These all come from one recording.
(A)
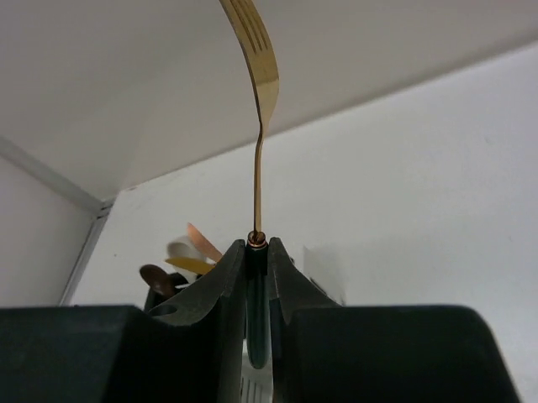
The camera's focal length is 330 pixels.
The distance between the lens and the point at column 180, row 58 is 573mm.
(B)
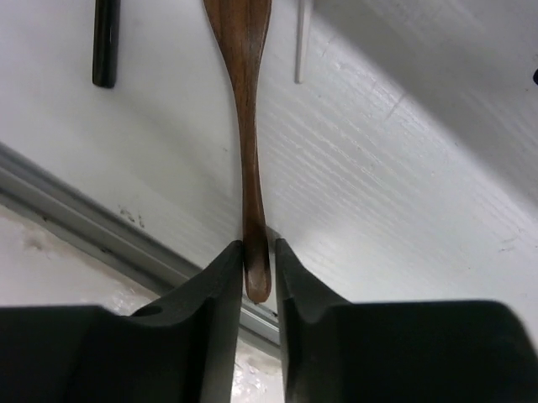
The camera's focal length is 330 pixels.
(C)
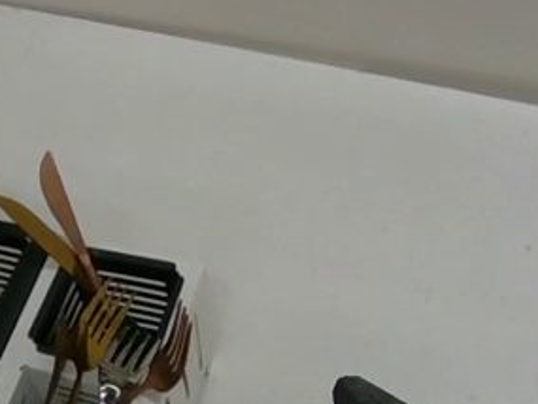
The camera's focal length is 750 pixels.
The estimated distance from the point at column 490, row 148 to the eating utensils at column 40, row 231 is 440mm.
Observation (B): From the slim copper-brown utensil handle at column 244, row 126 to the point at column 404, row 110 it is 62mm.
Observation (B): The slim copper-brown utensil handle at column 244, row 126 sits 126mm from the camera.
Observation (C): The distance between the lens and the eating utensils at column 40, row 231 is 472mm.
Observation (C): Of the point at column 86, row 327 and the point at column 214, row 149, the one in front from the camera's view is the point at column 86, row 327.
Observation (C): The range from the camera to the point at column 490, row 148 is 736mm.
